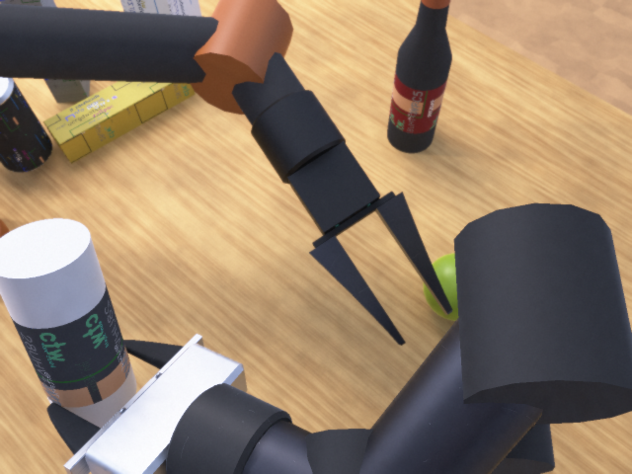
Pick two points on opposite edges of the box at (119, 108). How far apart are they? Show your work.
Physical size ~ 6.1 cm
Edges: (107, 87), (132, 130)
Size in pixels = sqrt((132 - 107)**2 + (130 - 87)**2) = 50 px
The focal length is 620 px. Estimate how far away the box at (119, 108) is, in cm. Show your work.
Distance = focal length * physical size / size in pixels = 620 * 6.1 / 50 = 75.6 cm
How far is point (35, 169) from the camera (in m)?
0.774
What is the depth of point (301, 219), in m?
0.738
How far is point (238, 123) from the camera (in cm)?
81.0
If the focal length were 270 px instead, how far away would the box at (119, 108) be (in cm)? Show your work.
Distance = focal length * physical size / size in pixels = 270 * 6.1 / 50 = 32.9 cm
